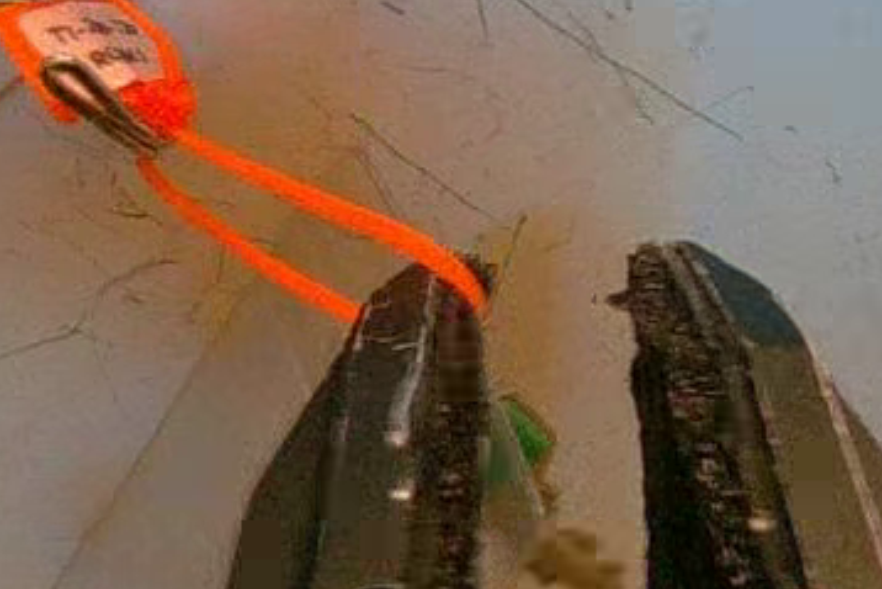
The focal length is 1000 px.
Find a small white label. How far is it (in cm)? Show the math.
Position in the image: (89, 30)
Opposite edges: (34, 10), (161, 69)
Size in the image = √((161 − 34)² + (69 − 10)²) = 140 px
Physical size ≈ 1.4 cm
Depth = focal length × physical size ÷ size in the image = 1000 × 1.4 ÷ 140 = 10.0 cm
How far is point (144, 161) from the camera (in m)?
0.121
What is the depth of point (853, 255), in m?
0.147
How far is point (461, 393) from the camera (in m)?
0.086
